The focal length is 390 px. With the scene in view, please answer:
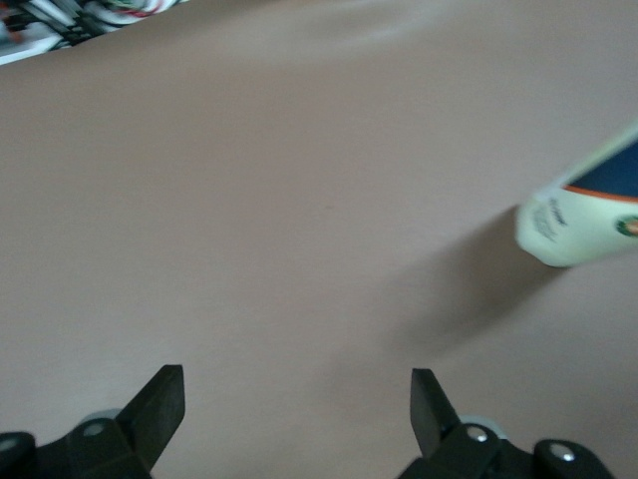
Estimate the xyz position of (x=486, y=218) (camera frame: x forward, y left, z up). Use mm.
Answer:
(362, -155, 24)

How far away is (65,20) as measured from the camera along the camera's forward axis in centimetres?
40.2

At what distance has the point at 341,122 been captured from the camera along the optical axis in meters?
0.386

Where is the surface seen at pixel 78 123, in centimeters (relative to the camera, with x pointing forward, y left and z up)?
(38.5, 24.5, 12.1)

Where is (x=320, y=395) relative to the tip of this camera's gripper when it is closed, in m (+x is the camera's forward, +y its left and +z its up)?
(0.157, -0.009, -0.064)

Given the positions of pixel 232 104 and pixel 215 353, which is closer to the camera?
pixel 215 353

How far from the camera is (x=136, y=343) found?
33.1cm

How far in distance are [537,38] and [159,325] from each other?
482 mm

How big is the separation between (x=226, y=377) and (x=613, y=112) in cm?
45.6

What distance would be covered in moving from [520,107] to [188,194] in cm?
34.3

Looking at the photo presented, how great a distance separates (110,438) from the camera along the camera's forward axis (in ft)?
0.328

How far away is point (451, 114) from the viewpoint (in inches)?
15.32

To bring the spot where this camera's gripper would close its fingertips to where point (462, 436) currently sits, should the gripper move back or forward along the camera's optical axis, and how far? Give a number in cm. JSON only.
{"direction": "back", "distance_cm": 6.1}

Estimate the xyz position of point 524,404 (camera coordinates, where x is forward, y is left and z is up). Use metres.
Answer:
(0.320, -0.169, -0.134)

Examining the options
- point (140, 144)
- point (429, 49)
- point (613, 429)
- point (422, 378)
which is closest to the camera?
point (422, 378)

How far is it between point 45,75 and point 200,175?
20.6 cm

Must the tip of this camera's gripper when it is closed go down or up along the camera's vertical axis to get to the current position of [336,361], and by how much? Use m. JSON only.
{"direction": "down", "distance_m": 0.038}

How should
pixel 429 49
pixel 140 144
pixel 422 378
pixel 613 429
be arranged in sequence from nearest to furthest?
pixel 422 378, pixel 613 429, pixel 140 144, pixel 429 49

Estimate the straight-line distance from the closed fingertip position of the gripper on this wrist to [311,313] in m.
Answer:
0.175

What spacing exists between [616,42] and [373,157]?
0.299 meters

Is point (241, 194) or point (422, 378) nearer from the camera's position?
point (422, 378)

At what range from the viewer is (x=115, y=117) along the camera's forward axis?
1.270 ft

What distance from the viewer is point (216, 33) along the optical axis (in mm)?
412

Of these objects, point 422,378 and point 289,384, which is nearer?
point 422,378

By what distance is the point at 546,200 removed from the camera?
29.9 cm

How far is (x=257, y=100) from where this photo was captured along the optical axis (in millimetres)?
392

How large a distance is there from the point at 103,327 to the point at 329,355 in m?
0.198
